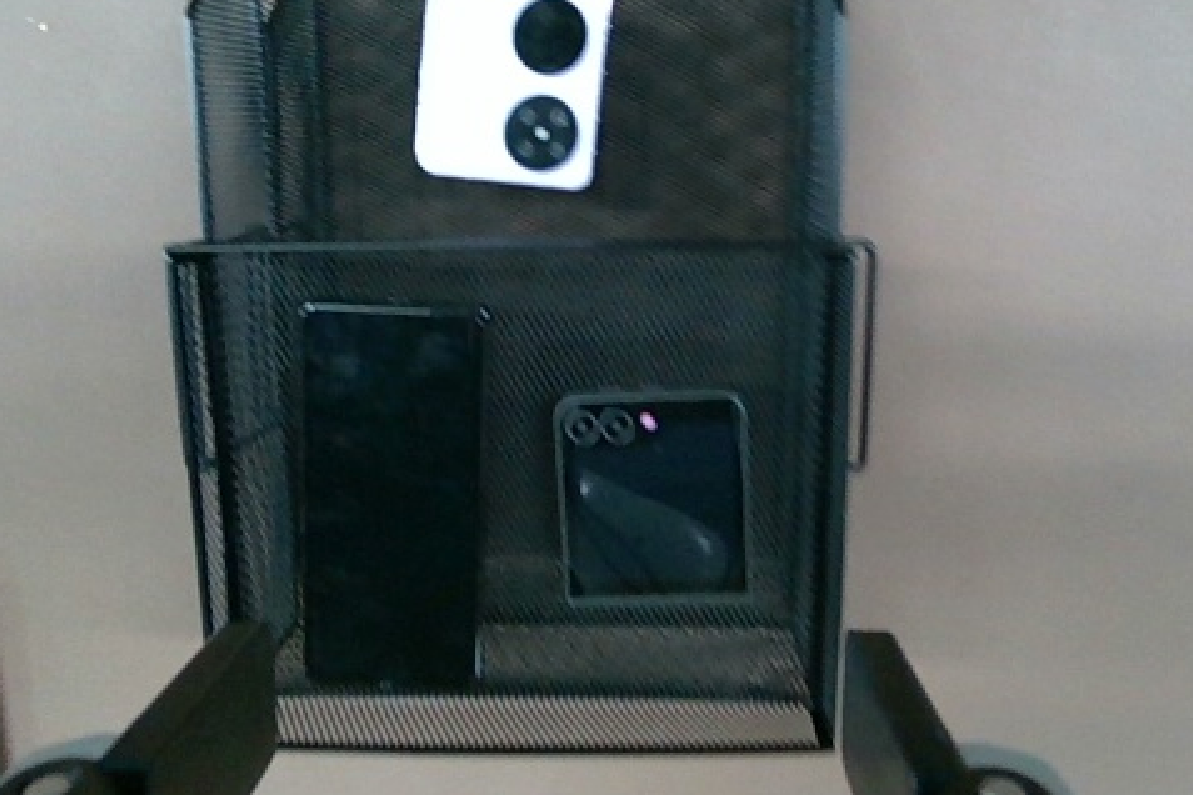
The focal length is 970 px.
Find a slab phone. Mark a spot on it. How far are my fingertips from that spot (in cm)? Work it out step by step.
Where the fingertips would meet: at (567, 653), depth ≈ 16.4 cm
Slab phone: at (393, 493), depth ≈ 37.1 cm
Forward = object depth - fingertip depth = 37.1 - 16.4 = 20.7 cm
Right of the fingertips ≈ -8.0 cm
Down from the fingertips ≈ 1.4 cm
Straight-line distance = √(forward² + right² + down²) = √(20.7² + (-8.0)² + 1.4²) = 22.2 cm
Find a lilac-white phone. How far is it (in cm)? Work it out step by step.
Location: (516, 81)
Opposite edges: (417, 68), (601, 89)
Size in pixels = √((601 - 417)² + (89 - 68)²) = 185 px
Physical size ≈ 7.6 cm
Depth = focal length · physical size / size in pixels = 970 · 7.6 / 185 = 39.8 cm
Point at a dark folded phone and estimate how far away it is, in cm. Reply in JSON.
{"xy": [656, 498], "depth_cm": 36.8}
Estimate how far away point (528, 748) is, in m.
0.376
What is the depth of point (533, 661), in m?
0.427
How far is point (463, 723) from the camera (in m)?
0.386
